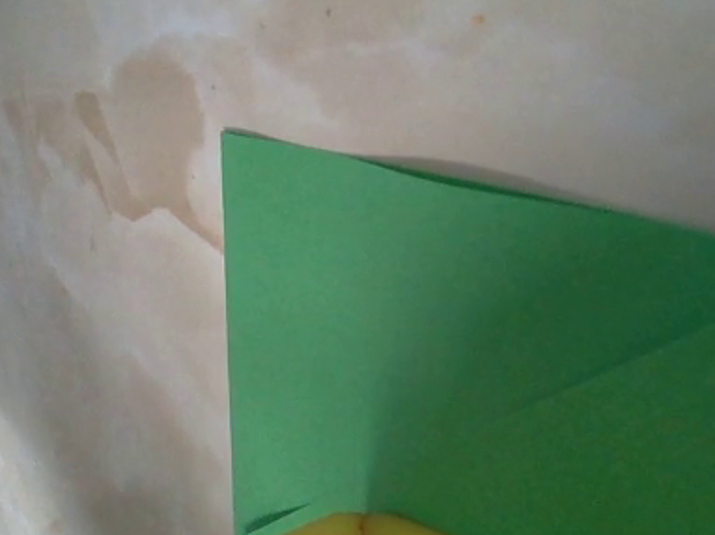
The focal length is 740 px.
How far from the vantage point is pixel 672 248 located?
2.23 inches

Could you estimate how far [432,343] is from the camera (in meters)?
0.078

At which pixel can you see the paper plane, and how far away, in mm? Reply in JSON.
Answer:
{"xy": [546, 381], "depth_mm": 69}

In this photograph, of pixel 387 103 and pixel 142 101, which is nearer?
pixel 387 103

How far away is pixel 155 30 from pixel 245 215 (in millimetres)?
30

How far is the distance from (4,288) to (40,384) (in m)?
0.026

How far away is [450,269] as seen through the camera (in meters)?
0.074

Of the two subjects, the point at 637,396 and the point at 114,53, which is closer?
the point at 637,396

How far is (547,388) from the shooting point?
6.9cm

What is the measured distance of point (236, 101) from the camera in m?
0.093

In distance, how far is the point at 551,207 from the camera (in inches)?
2.49

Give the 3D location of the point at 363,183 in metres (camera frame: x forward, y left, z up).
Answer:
(0.080, -0.001, 0.009)

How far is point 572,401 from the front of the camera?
67 mm

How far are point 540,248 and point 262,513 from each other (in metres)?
0.067

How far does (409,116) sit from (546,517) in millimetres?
42

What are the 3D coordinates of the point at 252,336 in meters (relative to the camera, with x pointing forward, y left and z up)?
(0.102, 0.014, -0.010)

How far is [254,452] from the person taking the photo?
0.109 meters

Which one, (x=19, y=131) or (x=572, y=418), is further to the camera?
(x=19, y=131)
